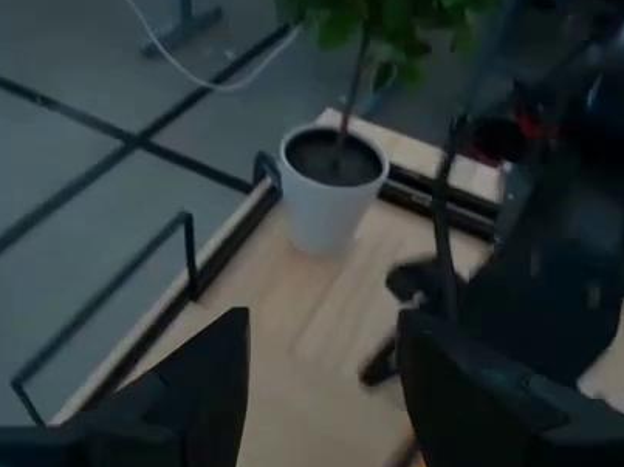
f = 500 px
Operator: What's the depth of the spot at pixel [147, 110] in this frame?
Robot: 2369 millimeters
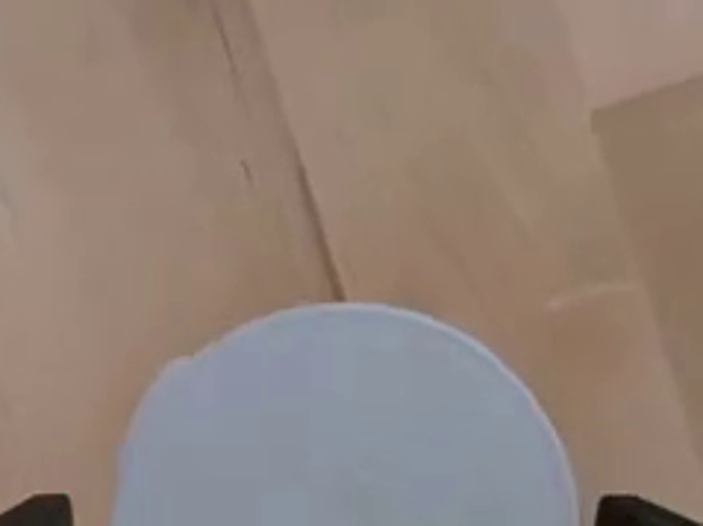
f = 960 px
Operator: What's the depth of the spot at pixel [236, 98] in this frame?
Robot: 159 millimeters
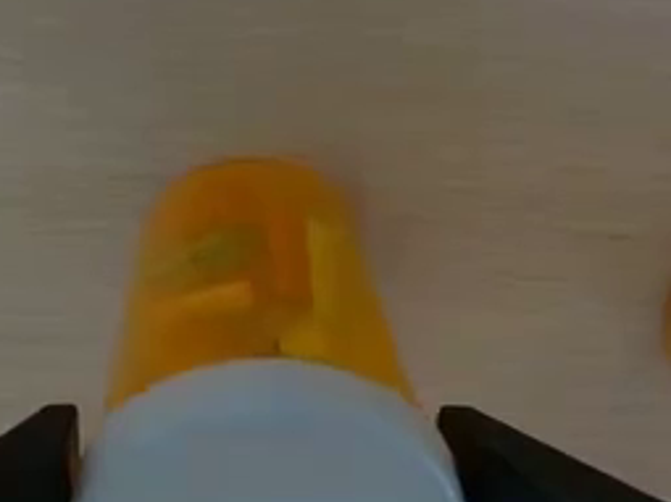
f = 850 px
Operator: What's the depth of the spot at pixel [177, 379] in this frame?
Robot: 89 millimeters
